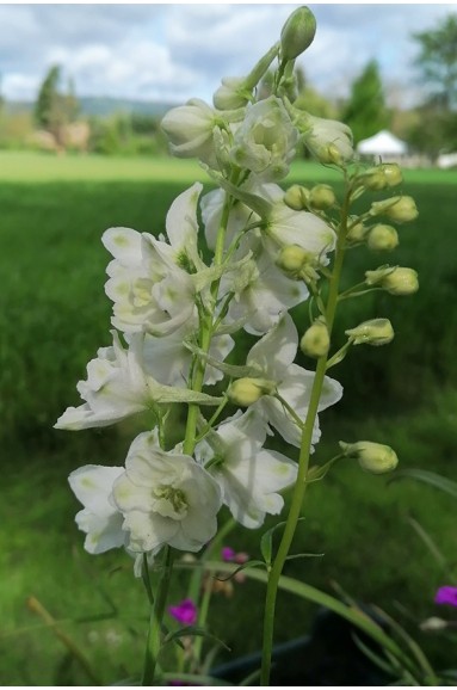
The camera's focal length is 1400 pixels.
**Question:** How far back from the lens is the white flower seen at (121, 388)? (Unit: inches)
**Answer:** approx. 23.3 in

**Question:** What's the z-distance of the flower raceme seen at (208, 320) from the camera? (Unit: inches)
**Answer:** approx. 23.4 in

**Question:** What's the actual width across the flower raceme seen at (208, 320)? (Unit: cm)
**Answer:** approx. 10.5 cm

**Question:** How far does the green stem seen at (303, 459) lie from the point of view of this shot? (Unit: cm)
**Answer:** approx. 57.9 cm

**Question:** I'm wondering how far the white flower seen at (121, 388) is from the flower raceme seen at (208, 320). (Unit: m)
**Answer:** approx. 0.047 m

